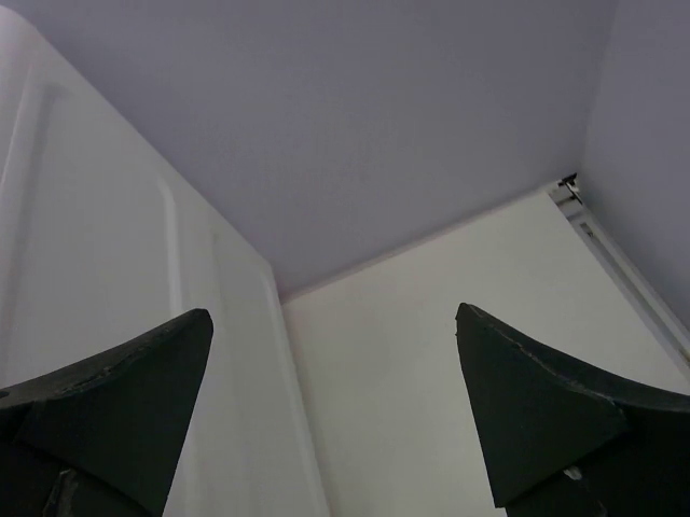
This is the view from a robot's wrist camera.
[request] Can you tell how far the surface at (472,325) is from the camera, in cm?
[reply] It's roughly 13.0 centimeters from the lens.
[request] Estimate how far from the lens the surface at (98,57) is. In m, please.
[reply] About 0.330 meters.
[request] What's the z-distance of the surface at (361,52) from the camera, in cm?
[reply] Roughly 38.2 centimeters from the viewpoint.
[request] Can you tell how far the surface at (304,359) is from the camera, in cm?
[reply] About 62.4 centimeters.
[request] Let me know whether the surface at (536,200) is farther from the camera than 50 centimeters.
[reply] yes
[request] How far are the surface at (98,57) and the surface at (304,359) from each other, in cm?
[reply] I'd say 44.2 centimeters.
